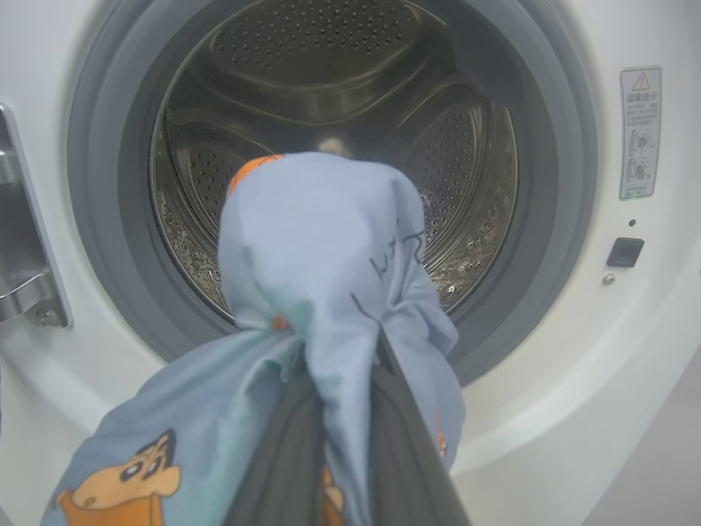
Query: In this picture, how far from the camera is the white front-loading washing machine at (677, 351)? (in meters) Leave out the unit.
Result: 0.272
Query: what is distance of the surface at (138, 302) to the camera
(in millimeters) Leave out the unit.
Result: 239
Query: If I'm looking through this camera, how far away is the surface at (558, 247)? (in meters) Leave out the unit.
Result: 0.245
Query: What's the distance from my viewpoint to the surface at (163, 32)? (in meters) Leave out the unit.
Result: 0.179
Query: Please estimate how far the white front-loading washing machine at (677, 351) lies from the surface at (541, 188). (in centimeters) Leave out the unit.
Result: 18.1
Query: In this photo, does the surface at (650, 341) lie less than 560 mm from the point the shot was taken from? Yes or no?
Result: yes
